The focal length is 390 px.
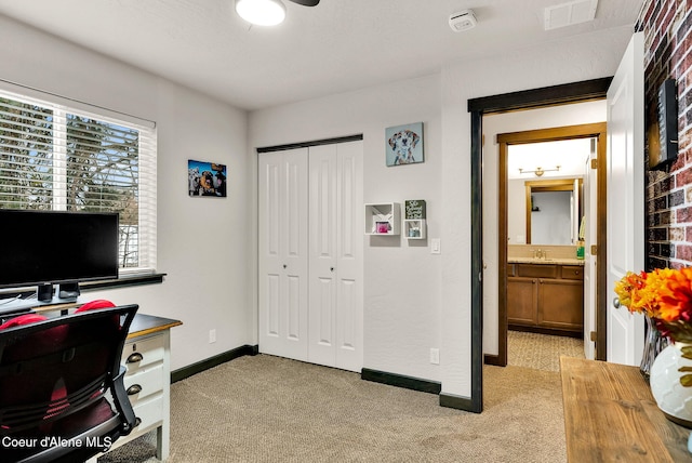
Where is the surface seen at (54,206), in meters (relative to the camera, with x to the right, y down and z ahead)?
(-1.89, -0.16, 2.51)

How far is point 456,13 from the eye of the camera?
7.07 ft

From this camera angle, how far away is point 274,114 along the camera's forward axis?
3.90m

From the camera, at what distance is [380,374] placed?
327 cm

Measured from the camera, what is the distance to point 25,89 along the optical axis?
2340mm

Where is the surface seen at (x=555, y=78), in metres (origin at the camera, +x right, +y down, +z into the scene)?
(1.36, -0.99, 2.50)

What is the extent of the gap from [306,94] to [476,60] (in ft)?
4.97

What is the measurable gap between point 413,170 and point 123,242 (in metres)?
2.33

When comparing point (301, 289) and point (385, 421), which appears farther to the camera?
point (301, 289)

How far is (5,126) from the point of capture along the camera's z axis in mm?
2309

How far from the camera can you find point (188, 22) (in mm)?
2264

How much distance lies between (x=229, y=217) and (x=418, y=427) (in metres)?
2.52

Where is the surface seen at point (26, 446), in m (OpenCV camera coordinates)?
(-1.06, 0.71, 1.29)

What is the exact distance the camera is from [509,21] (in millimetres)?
2266

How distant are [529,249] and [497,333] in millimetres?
2037

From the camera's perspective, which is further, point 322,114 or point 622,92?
point 322,114

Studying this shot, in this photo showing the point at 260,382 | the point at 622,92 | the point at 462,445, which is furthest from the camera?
the point at 260,382

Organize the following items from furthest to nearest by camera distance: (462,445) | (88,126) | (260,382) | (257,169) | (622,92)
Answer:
(257,169), (260,382), (88,126), (462,445), (622,92)

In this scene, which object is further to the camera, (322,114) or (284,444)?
(322,114)

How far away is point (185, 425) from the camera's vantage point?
8.28 ft

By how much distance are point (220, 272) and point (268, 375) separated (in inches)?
42.2

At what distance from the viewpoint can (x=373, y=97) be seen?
131 inches

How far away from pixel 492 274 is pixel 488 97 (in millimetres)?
1815
